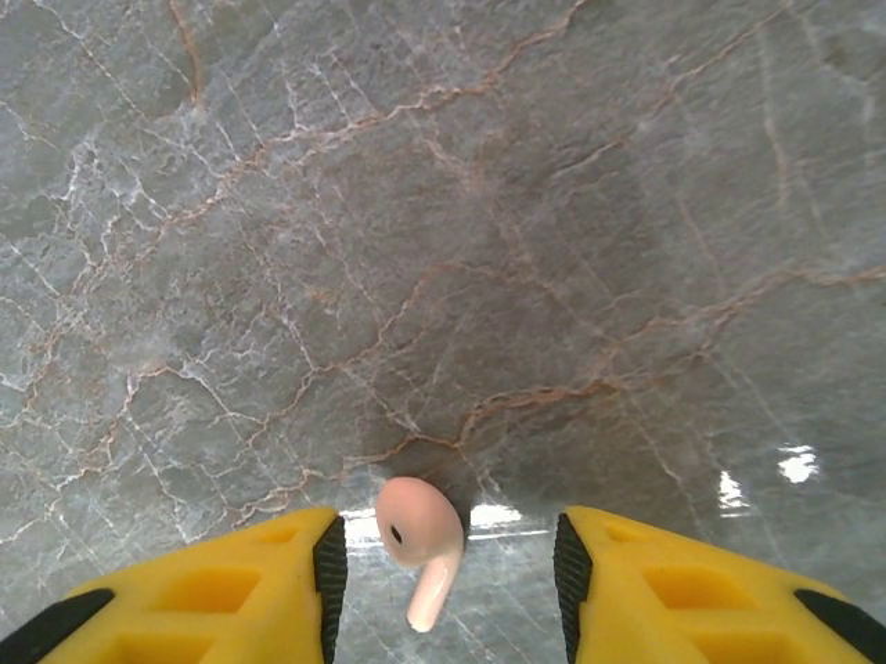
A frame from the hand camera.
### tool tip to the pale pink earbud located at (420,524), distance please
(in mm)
6 millimetres

